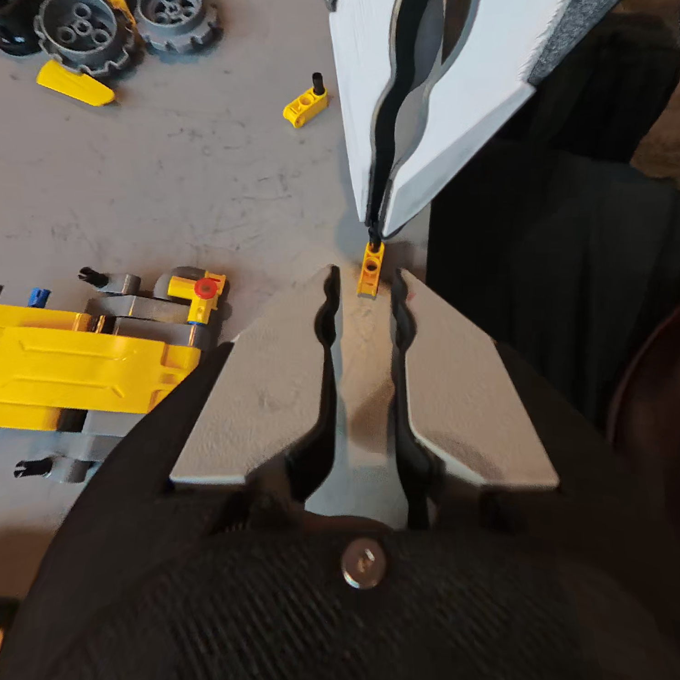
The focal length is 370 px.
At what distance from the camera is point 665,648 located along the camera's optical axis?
0.045 m

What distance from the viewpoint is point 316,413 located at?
0.255 feet

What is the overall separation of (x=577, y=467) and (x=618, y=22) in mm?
673

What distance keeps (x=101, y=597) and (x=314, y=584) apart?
2.9 cm

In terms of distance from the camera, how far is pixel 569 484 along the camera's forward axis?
63mm

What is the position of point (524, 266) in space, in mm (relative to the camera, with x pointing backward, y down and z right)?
(-249, -54, 132)

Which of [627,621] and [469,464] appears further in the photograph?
[469,464]

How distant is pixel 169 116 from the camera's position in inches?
6.91

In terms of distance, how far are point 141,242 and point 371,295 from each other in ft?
0.340

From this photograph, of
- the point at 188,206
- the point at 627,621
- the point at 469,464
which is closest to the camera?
the point at 627,621

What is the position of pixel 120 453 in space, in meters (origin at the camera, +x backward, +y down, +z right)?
(-0.074, 0.020, -0.040)

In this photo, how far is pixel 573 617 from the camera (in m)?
0.046

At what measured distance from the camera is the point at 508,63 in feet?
0.272

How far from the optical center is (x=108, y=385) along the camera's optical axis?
0.128m

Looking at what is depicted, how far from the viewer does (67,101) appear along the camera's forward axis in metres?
0.179

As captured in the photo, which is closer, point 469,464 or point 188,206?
point 469,464

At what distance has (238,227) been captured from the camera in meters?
0.164

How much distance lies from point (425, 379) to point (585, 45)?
2.067 ft

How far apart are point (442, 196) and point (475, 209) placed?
0.027 m

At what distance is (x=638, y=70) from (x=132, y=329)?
69.8cm

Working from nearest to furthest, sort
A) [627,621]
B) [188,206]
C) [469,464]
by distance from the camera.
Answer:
[627,621] < [469,464] < [188,206]

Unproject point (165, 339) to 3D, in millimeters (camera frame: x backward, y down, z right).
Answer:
(-139, -1, -62)
